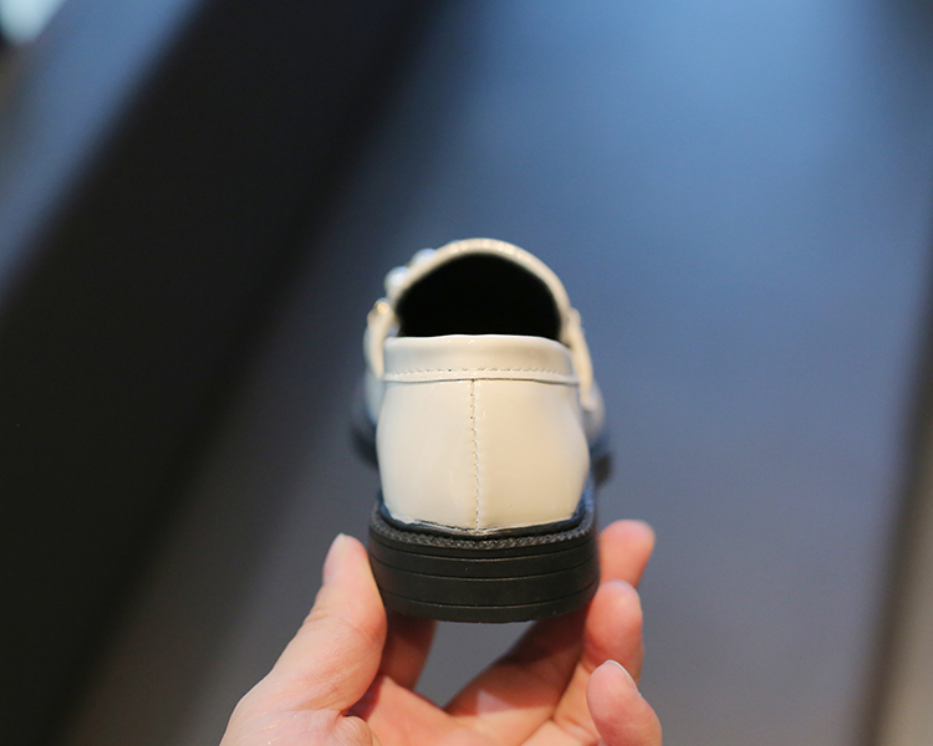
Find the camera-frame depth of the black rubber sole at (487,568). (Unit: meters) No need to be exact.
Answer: 0.17 m
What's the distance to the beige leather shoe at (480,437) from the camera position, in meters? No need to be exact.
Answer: 0.17 m
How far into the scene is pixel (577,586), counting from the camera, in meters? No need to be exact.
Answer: 0.17 m
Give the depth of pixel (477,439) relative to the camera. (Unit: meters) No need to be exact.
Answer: 0.17 m
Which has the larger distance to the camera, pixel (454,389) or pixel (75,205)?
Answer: Pixel (75,205)
